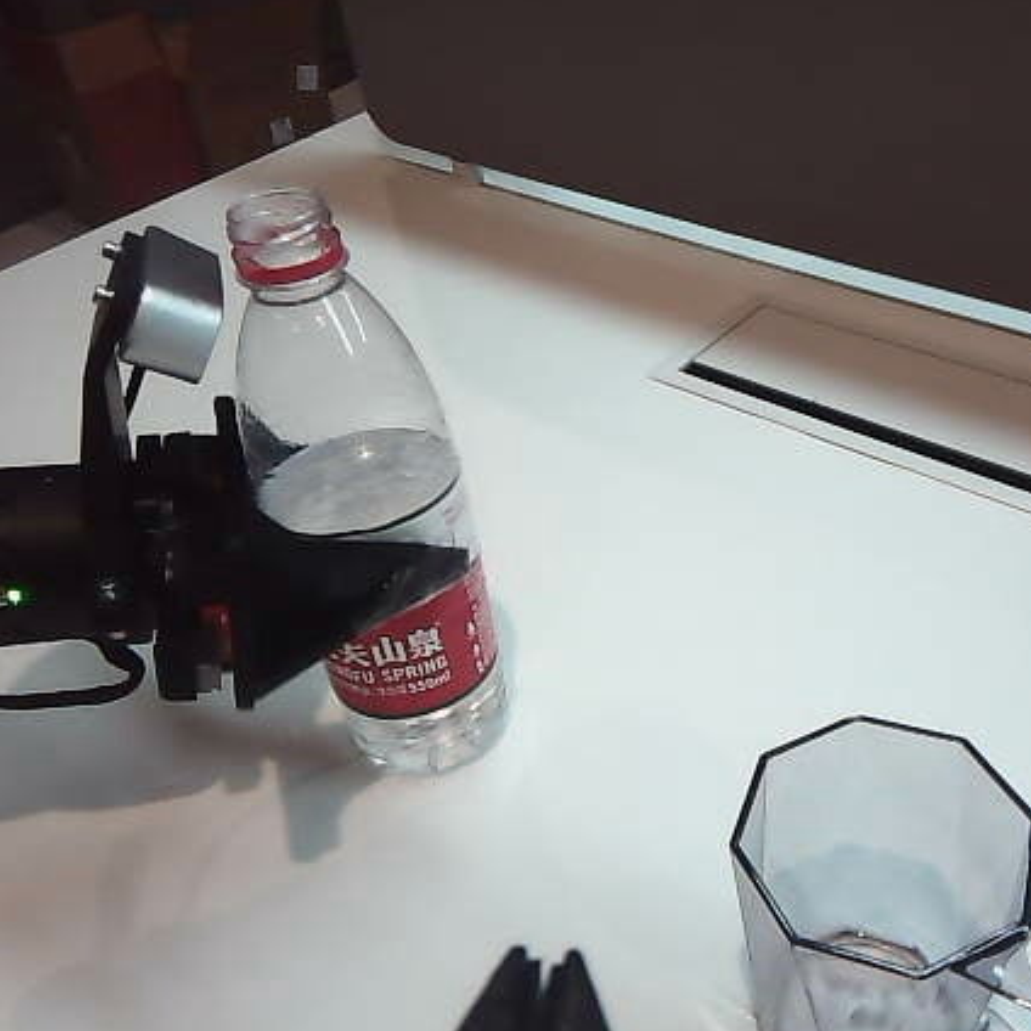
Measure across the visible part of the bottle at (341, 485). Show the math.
Physical span ~ 6.4 cm
Edge pixels: (264, 511), (453, 448)
Span in the image = sqrt((453 - 264)**2 + (511 - 448)**2) = 199 px
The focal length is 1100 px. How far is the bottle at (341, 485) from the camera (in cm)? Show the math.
Distance from the camera = focal length * physical span / span in the image = 1100 * 6.4 / 199 = 35.4 cm
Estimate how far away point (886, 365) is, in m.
0.664
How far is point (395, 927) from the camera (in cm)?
40.0
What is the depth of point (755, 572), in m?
0.533
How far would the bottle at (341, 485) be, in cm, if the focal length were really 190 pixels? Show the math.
Distance from the camera = focal length * physical span / span in the image = 190 * 6.4 / 199 = 6.1 cm
